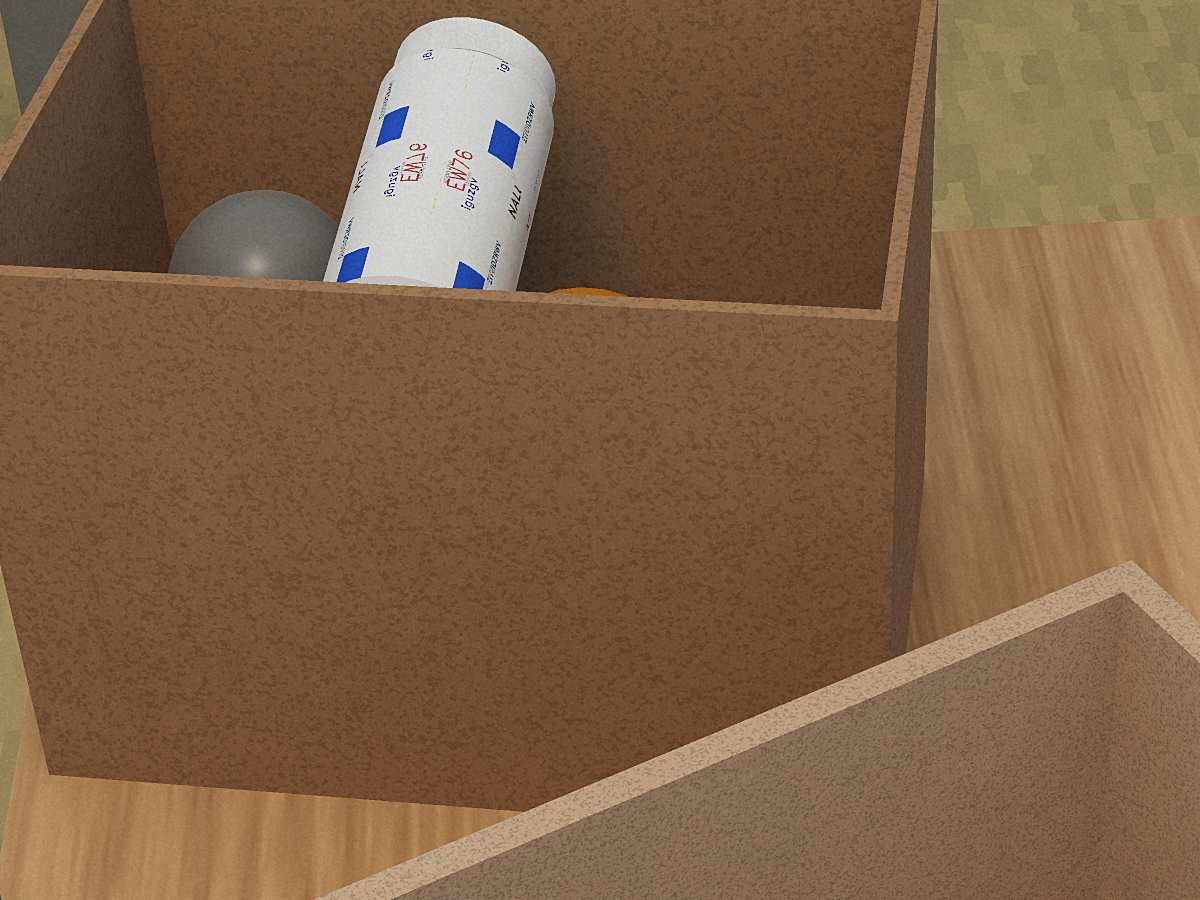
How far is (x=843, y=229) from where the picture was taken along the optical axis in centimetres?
106.9

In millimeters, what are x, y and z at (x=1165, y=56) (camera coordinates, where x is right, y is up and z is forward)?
(589, 410, 2997)

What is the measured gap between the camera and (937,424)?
3.831 feet

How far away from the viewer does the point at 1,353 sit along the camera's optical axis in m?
0.913

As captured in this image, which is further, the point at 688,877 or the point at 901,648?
the point at 901,648

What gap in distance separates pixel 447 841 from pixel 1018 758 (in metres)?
0.236

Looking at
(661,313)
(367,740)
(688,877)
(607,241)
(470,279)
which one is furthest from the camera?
(607,241)

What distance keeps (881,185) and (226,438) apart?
0.276m

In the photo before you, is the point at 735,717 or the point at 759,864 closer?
the point at 759,864

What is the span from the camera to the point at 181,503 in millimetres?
941

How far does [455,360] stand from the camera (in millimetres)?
887

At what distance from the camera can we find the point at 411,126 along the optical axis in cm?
95.4

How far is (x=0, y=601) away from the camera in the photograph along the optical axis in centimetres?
240.3

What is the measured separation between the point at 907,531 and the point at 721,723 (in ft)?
0.339

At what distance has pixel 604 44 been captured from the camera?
3.396 ft

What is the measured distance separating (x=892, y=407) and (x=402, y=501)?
0.164 m

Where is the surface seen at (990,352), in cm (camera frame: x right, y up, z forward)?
(16.3, 4.1, 120.4)
